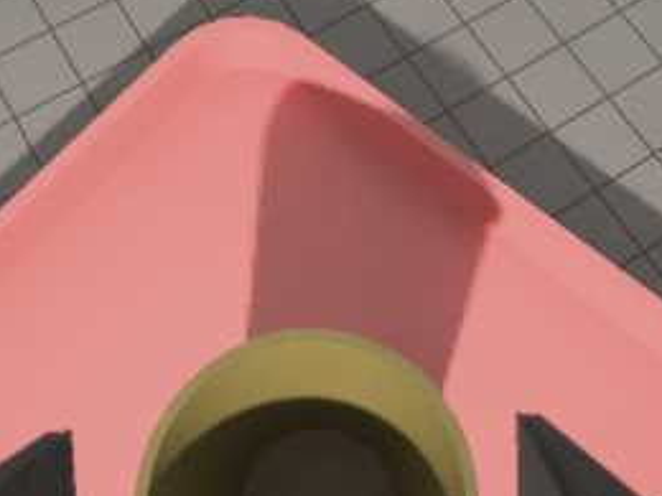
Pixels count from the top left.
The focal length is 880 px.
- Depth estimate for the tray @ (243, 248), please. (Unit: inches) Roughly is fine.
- 12in.
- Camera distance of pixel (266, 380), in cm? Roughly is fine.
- 23cm.
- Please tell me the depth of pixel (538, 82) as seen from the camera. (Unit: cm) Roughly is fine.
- 33cm.
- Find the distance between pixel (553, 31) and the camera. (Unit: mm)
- 333mm.
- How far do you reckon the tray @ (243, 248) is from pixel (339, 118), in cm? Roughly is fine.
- 6cm.
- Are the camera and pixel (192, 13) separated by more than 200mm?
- Yes.
